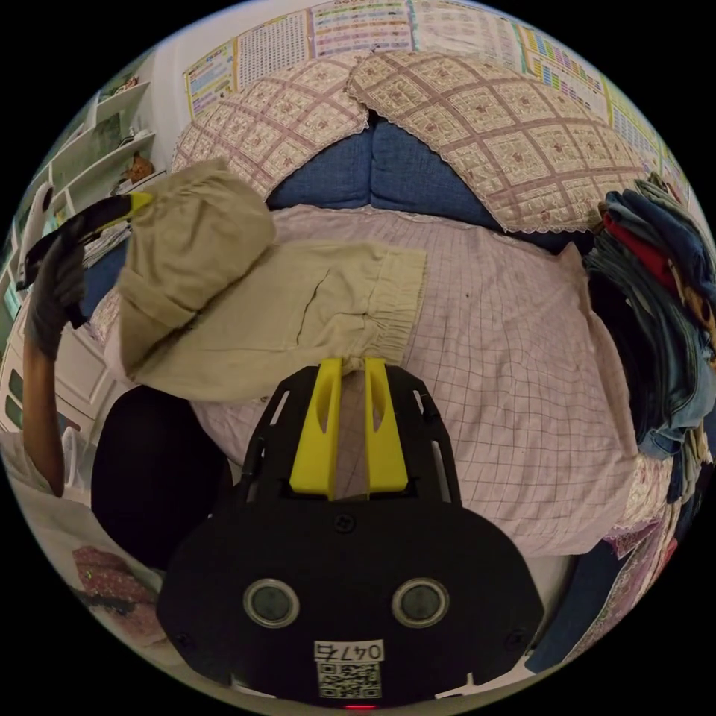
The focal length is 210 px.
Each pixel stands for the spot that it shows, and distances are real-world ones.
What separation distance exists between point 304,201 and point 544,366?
76.5cm

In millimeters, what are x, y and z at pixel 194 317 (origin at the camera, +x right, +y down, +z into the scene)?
(-277, -74, 279)

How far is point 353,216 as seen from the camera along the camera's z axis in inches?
19.37

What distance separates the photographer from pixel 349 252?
30.4 centimetres

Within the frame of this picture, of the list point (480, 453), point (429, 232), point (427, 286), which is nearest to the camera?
point (480, 453)

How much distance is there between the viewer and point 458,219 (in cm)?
48.9

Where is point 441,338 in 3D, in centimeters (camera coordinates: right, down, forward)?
(10.7, -3.0, 26.1)

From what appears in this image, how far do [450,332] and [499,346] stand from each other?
74 millimetres

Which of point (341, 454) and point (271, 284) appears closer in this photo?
point (341, 454)

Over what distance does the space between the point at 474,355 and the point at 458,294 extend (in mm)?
120

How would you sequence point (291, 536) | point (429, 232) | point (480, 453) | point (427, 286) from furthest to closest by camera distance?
point (429, 232) > point (427, 286) > point (480, 453) > point (291, 536)

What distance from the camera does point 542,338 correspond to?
0.25 m

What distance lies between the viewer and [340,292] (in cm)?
26.9

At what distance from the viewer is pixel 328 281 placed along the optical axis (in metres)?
0.29

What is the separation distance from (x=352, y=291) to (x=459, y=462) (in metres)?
0.23

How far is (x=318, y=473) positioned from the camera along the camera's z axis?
0.06 metres

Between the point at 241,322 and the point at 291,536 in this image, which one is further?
the point at 241,322

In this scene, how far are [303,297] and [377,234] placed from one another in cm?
27.3

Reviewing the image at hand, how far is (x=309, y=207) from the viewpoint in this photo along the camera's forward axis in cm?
51.7

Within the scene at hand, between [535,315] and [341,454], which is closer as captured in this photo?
[341,454]

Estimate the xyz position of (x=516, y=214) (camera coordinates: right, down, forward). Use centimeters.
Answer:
(41.7, -39.1, 37.6)

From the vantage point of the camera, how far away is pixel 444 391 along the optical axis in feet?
0.73

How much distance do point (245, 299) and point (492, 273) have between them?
449 millimetres
